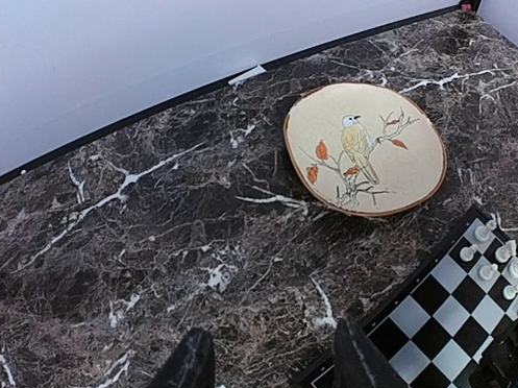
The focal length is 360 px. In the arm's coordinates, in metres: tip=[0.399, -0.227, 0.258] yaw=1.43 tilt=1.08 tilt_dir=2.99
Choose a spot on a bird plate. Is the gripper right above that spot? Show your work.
Bird plate: at (366, 150)
Going straight down, the gripper lands at: (268, 376)
Gap right in the image: about 0.119 m
Gap up in the image: about 0.248 m
Image right, in the arm's axes = (cos(yaw), sin(yaw)) = (cos(1.43), sin(1.43)) = (0.140, 0.990)
Image up, in the arm's axes = (-sin(yaw), cos(yaw)) = (-0.990, 0.140)
Move = gap right * image right + gap up * image up = 0.119 * (0.140, 0.990) + 0.248 * (-0.990, 0.140) = (-0.229, 0.153) m
New position = tip + move = (0.399, -0.227) + (-0.229, 0.153) = (0.170, -0.074) m
Distance to move = sqrt((-0.229)^2 + 0.153^2) = 0.275 m
Lined up (within 0.02 m)? 0.275 >= 0.02, so no
